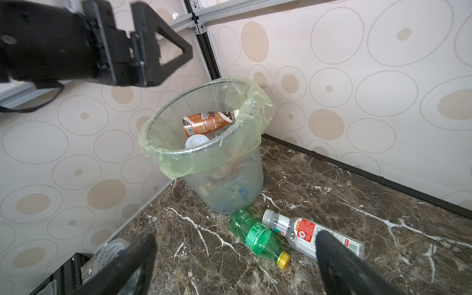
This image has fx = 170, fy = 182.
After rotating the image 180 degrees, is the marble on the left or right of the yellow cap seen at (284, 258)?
Left
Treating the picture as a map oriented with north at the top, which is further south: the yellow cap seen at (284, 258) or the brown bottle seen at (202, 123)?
The yellow cap
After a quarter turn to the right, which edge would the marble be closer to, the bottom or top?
Bottom
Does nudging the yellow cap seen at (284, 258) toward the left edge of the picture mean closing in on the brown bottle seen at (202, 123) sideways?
Yes
